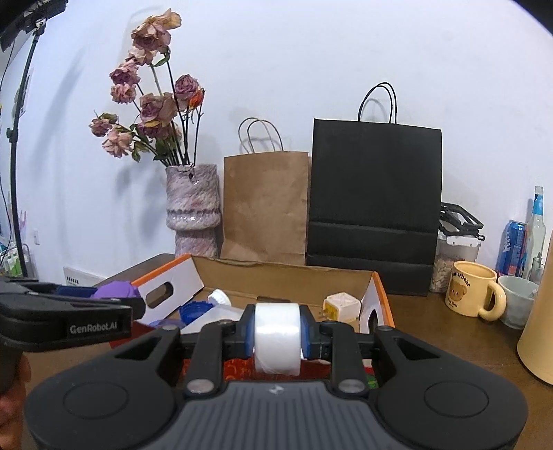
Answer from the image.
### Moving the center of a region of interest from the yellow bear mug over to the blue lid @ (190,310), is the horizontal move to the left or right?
Left.

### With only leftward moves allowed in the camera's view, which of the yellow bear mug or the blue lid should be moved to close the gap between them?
The yellow bear mug.

